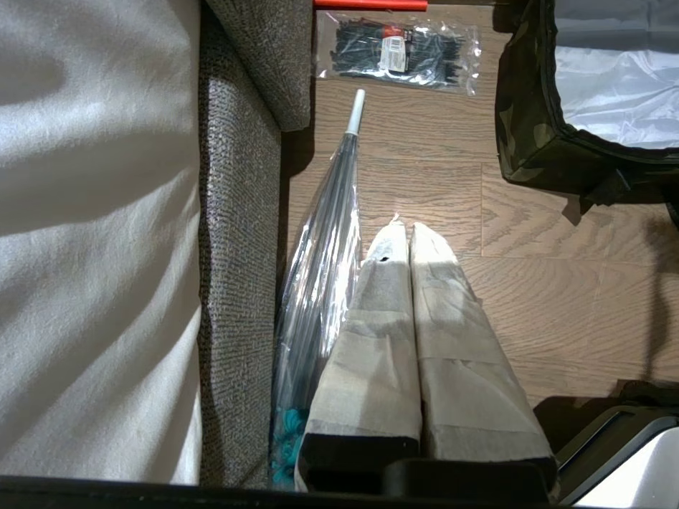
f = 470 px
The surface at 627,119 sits 63 cm from the camera.
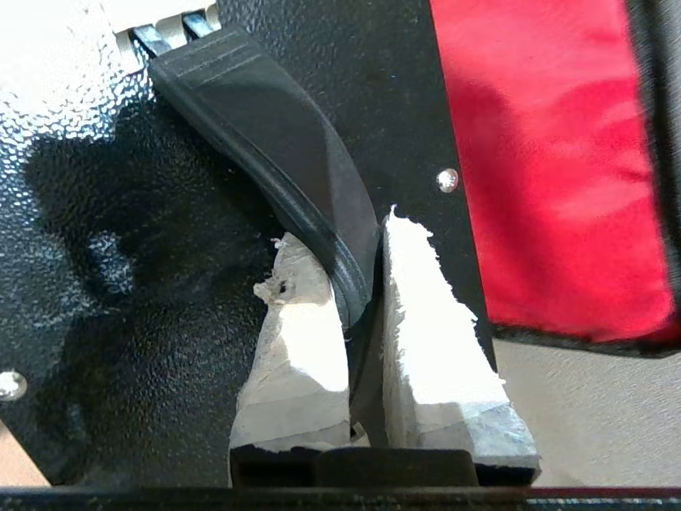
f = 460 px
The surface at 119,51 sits 10 cm from the camera.
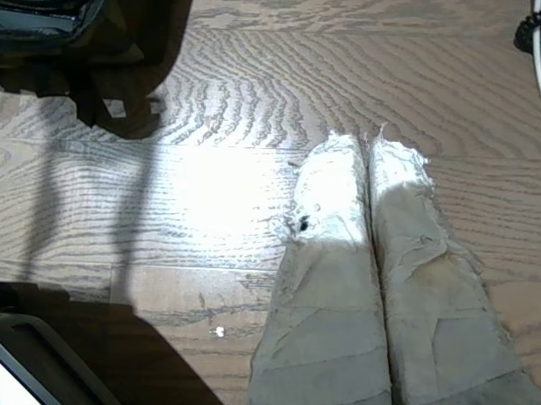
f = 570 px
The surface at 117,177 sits 64 cm from the camera.
